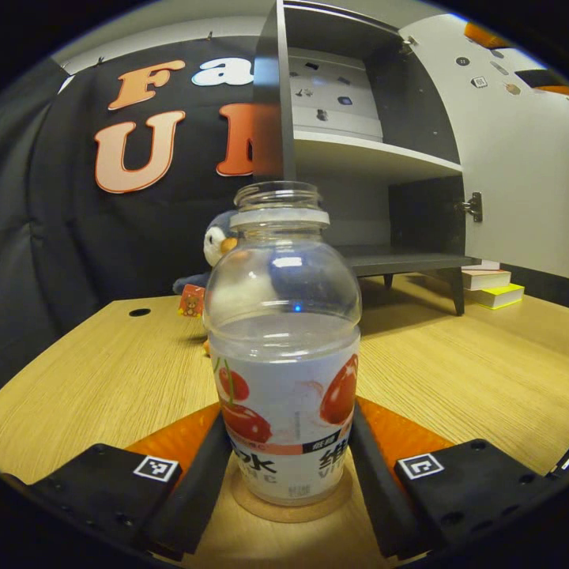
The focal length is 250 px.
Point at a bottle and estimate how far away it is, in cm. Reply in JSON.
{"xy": [284, 355], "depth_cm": 8.1}
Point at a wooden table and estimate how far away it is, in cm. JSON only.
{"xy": [98, 387], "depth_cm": 23.8}
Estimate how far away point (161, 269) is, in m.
0.682
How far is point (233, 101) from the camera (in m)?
0.570
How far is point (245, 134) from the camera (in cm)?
60.3
